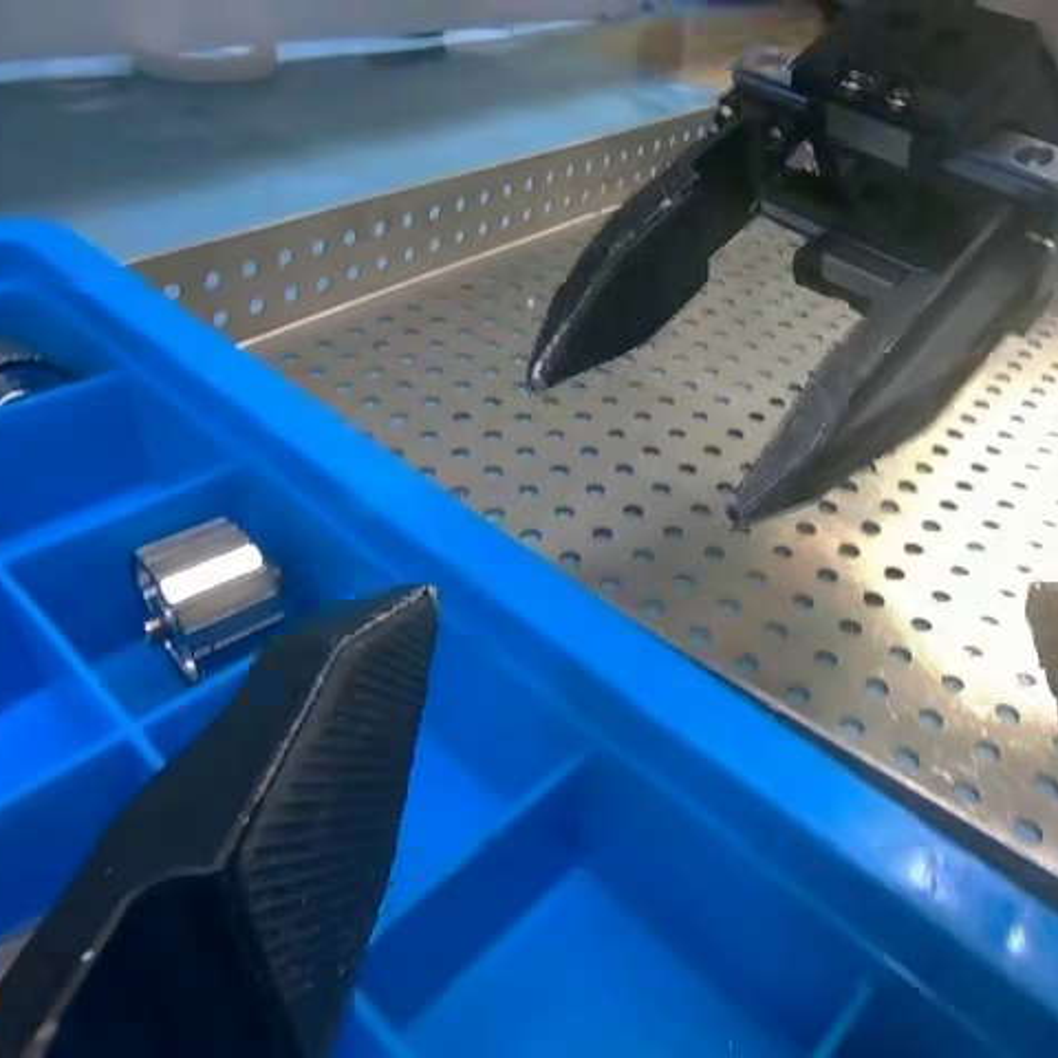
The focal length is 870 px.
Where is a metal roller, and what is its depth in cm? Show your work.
Location: (208, 585)
Edge pixels: (146, 629), (259, 548)
Span in pixels = sqrt((259 - 146)^2 + (629 - 548)^2) = 139 px
Actual span: about 3.1 cm
Depth = focal length * actual span / span in pixels = 870 * 3.1 / 139 = 19.4 cm
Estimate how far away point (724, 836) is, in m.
0.13
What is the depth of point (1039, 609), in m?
0.10
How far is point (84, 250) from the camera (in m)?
0.24
